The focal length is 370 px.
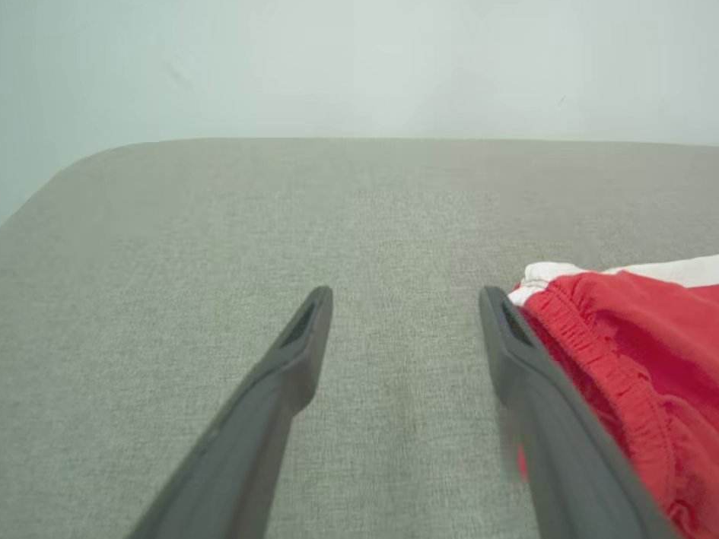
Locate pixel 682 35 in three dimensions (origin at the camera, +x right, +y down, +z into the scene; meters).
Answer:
(0.468, -0.343, 0.467)

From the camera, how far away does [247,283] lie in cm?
24.2

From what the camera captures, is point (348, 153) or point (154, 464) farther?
point (348, 153)

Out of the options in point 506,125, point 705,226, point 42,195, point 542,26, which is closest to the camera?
point 705,226

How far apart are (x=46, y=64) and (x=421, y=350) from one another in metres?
0.607

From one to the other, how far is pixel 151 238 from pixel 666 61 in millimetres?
708

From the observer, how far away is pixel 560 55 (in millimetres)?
491

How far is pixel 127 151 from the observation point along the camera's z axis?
0.405 metres

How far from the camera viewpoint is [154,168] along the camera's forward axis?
36.2cm

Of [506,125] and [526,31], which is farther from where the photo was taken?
[506,125]

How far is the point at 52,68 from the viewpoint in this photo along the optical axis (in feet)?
1.635

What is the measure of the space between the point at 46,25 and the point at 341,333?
55.9 centimetres

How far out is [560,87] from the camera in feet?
1.712

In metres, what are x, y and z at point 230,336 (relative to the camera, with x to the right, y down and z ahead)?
(-0.071, 0.037, 0.217)

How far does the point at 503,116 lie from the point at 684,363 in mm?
491

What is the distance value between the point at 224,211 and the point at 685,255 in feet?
1.154

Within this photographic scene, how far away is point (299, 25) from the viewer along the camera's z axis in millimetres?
468

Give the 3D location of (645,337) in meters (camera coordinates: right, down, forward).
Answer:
(0.130, 0.031, 0.155)

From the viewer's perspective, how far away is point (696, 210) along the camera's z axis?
29.4cm

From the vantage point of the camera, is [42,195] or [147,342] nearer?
[147,342]

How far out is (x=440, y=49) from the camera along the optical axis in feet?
1.593

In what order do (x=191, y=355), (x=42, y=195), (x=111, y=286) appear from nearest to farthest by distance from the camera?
(x=191, y=355) < (x=111, y=286) < (x=42, y=195)

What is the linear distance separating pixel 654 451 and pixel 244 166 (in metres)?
0.352
